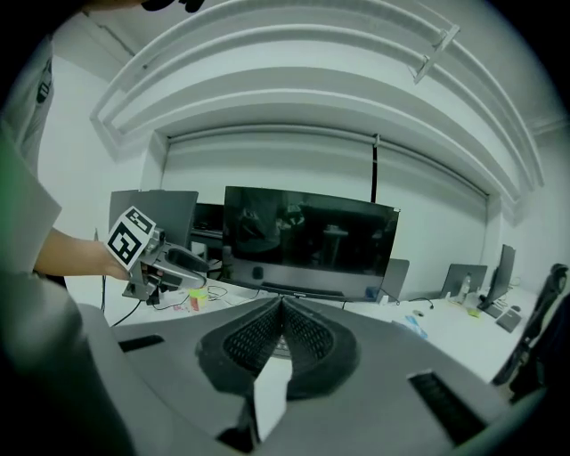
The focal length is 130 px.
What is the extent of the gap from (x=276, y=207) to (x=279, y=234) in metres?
0.090

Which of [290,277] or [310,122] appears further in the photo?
[310,122]

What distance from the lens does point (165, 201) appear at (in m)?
0.452

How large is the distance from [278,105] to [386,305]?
1251mm

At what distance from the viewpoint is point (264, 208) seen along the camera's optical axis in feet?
1.413

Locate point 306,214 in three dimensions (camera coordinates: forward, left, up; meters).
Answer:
(0.420, -0.069, 0.051)

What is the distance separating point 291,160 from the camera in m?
0.815

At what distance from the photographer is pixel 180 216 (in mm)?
436

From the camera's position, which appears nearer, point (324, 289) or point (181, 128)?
point (324, 289)

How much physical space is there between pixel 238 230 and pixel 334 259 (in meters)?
0.342

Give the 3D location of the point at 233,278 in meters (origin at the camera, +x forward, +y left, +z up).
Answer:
(0.478, 0.195, -0.183)

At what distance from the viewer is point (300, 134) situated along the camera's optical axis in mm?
794

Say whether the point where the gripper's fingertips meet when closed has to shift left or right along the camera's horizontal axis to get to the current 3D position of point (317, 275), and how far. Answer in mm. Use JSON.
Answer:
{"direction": "right", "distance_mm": 119}

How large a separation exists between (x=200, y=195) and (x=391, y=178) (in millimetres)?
1375

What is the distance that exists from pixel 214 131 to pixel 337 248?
45.18 inches

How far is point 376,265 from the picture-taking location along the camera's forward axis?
41.8cm

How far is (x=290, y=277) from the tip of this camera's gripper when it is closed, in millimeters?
365

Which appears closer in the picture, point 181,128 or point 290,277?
point 290,277

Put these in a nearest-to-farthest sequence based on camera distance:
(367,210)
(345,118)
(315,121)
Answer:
(367,210), (345,118), (315,121)

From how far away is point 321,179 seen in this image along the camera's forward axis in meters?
0.805

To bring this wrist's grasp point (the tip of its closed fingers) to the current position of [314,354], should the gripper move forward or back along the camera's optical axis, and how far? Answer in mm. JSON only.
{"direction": "back", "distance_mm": 48}

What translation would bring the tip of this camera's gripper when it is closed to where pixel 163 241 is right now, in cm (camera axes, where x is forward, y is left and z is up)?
(11.2, 24.0, 2.9)

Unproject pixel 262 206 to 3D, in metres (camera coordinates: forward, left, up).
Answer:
(0.430, 0.074, 0.078)

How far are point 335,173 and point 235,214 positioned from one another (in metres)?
0.678

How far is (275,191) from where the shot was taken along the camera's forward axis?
42.0 cm

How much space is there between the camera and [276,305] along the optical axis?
0.098 metres

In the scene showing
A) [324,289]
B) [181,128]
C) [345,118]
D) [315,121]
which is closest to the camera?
[324,289]
